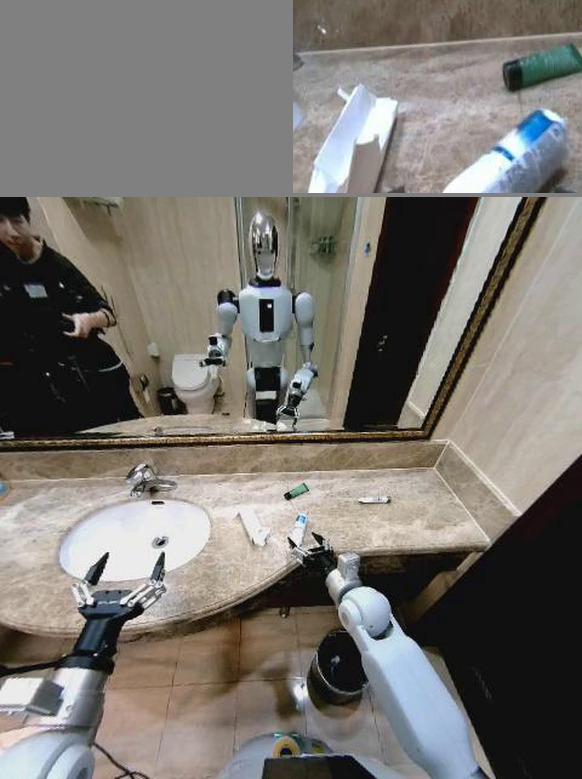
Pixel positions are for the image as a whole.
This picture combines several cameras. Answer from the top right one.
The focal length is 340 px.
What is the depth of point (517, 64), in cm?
39.8
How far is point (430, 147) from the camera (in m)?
0.34
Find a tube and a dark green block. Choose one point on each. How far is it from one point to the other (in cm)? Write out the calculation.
Tube: pixel (497, 175), depth ≈ 22.5 cm
Dark green block: pixel (544, 66), depth ≈ 40.0 cm
Offset in the image plane ≈ 9.6 cm
Depth offset = 40.0 − 22.5 = 17.5 cm
Straight-line distance = √(offset in the image plane² + depth offset²) = √(9.6² + 17.5²) = 20.0 cm
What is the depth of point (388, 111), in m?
0.37
